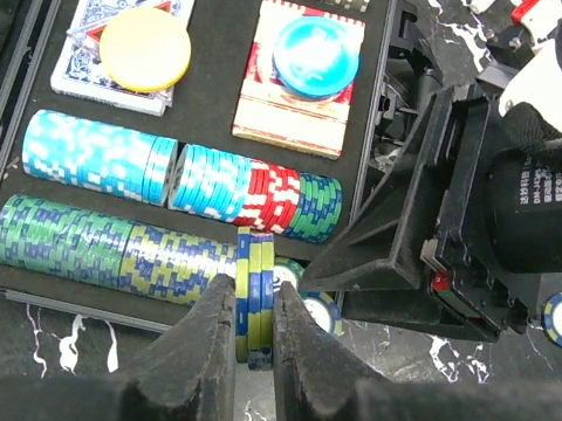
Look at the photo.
What distance is pixel [492, 138] from the camera at? About 223mm
Pick the farther one: pixel [196, 6] or pixel [470, 115]. Pixel [196, 6]
Can you measure pixel [523, 237] to pixel [492, 138]? About 46mm
